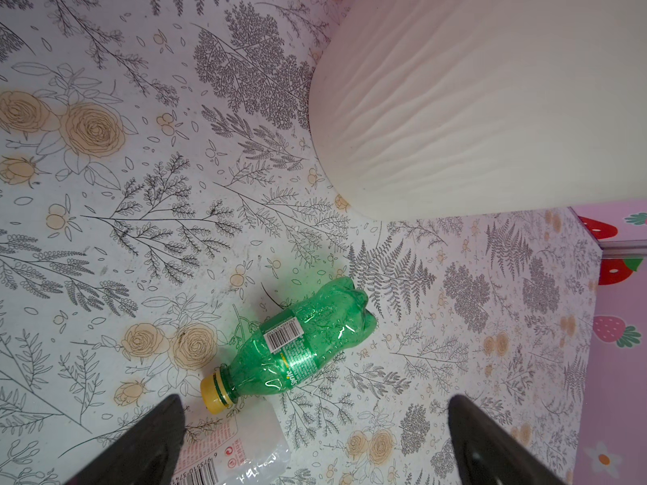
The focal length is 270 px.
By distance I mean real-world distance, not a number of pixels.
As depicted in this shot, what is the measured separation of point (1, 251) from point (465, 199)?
33.9 cm

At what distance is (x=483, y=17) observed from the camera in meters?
0.136

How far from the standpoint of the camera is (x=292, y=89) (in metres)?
0.302

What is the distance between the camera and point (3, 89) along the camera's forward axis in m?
0.191

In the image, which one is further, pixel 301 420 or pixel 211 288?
pixel 301 420

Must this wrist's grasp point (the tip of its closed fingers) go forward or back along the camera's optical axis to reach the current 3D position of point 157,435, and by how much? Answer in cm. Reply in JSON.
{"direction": "back", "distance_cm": 1.8}

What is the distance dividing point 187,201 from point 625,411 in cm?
97.3

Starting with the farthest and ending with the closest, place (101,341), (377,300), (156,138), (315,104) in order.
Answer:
(377,300) → (315,104) → (156,138) → (101,341)

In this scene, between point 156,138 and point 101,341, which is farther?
point 156,138

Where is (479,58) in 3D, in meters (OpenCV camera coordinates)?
(0.079, -0.087, 0.145)

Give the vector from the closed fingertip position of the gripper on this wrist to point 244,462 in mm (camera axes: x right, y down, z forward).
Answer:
(-57, 100, 105)

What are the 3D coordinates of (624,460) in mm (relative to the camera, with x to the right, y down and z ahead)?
(660, 445, 586)

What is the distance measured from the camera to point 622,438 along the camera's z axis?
0.602 m

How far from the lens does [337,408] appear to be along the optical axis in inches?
12.10

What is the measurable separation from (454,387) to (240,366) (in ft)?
1.130

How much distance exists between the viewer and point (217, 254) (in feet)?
0.832

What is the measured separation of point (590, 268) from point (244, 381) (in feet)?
2.822

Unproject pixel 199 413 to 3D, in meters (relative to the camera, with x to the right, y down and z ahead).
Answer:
(-0.112, 0.145, 0.238)

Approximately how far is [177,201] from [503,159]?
0.248 m

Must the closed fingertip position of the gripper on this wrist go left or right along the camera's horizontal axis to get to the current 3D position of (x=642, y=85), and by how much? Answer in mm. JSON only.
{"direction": "right", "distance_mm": 125}

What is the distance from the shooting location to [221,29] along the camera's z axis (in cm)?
26.8

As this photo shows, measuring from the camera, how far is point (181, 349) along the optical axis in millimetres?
234

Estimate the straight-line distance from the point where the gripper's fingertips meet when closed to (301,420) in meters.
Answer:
0.232

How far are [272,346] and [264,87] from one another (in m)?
0.238

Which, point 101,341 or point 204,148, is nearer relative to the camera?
point 101,341

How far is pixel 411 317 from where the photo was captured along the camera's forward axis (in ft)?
1.224

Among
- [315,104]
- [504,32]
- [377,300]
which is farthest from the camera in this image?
[377,300]
